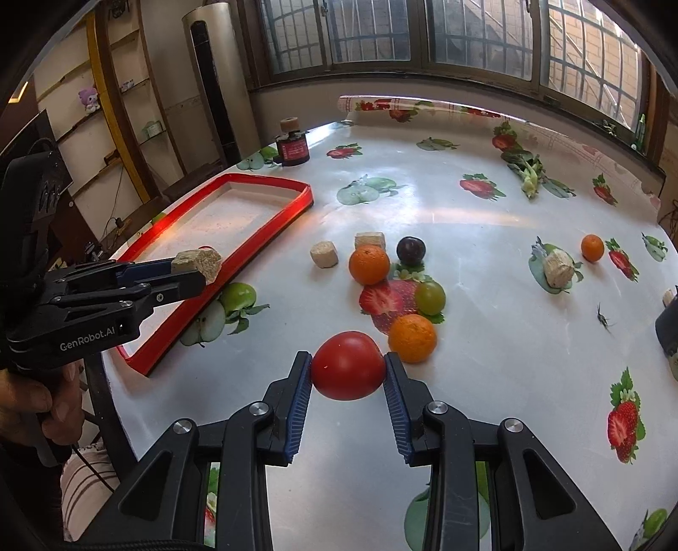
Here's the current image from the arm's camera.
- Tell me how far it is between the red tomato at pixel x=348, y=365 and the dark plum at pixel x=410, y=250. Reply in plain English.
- ~0.161 meters
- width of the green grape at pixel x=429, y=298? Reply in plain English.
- Best guess: 0.025 meters.
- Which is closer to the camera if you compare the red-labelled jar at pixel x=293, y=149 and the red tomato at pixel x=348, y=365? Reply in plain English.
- The red tomato.
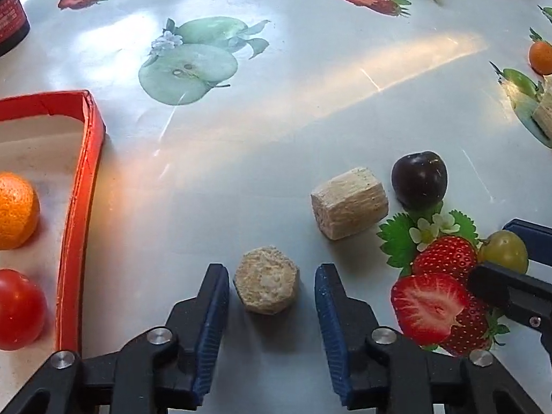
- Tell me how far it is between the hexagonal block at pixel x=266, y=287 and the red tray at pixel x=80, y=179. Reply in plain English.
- ~0.082 meters
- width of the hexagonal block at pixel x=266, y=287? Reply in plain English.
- Best guess: 0.022 meters.
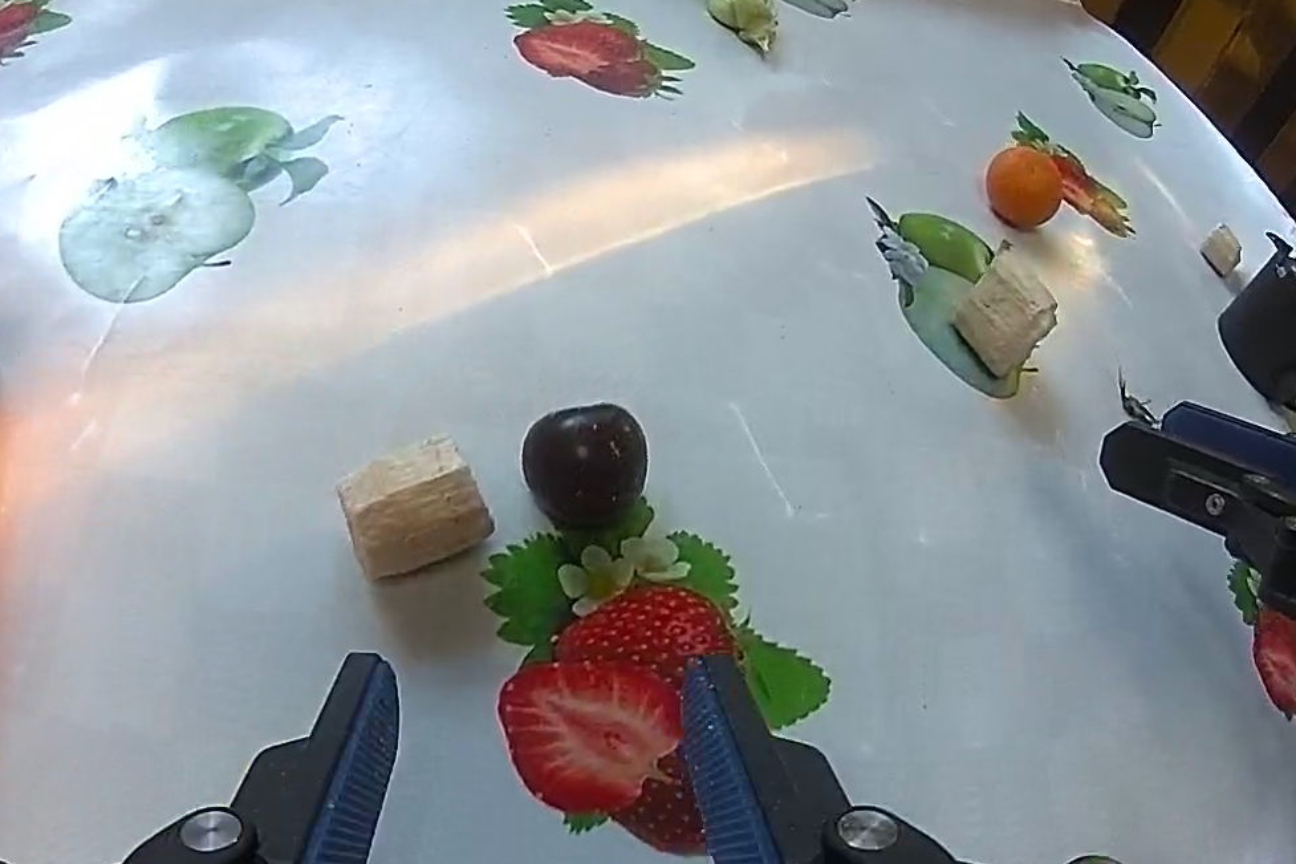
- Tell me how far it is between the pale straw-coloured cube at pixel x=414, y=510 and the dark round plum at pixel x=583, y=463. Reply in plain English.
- ~0.037 meters
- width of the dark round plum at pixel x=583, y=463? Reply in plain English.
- Best guess: 0.027 meters.
